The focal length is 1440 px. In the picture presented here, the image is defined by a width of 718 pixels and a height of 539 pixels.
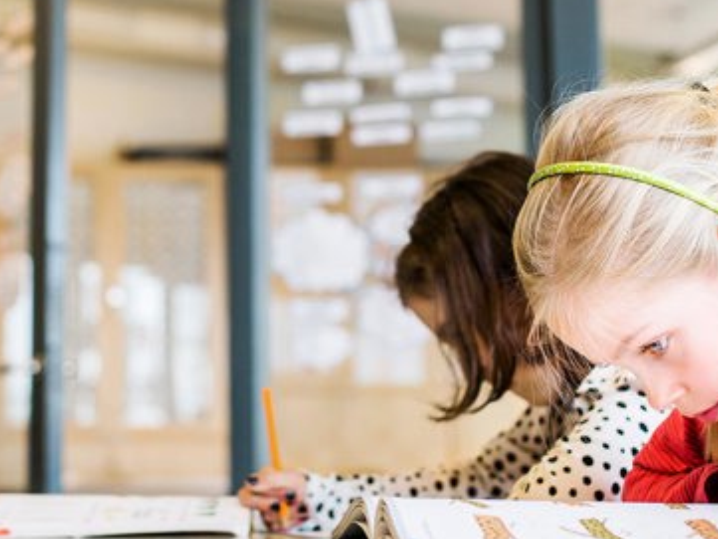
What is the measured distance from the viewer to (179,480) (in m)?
6.19

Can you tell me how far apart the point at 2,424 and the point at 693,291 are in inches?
183

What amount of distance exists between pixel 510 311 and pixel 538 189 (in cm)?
40

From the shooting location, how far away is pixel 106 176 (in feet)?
21.5

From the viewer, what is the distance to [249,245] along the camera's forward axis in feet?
9.94

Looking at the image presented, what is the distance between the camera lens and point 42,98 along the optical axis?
264 cm

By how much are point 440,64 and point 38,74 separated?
34.7 inches

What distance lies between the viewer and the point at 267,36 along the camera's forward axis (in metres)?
3.10

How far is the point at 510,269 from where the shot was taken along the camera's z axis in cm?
154

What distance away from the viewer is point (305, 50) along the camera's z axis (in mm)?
3166

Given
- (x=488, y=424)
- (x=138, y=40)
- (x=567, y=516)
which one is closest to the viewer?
(x=567, y=516)

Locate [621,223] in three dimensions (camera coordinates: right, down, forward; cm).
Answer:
(19, -3, 105)

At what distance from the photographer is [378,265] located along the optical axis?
125 inches

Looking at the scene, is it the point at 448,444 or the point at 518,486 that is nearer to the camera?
the point at 518,486

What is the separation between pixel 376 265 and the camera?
319 centimetres

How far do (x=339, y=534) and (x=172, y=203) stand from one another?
5.58 meters

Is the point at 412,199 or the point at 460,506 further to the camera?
the point at 412,199

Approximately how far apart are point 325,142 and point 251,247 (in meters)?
0.30

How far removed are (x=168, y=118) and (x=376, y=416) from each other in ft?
11.6

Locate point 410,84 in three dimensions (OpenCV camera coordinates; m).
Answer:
(0.11, -0.40, 3.12)

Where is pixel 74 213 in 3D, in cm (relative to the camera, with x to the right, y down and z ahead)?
(-127, -25, 651)

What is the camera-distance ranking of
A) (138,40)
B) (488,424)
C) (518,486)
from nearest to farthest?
(518,486), (488,424), (138,40)

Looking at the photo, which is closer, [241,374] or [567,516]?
[567,516]
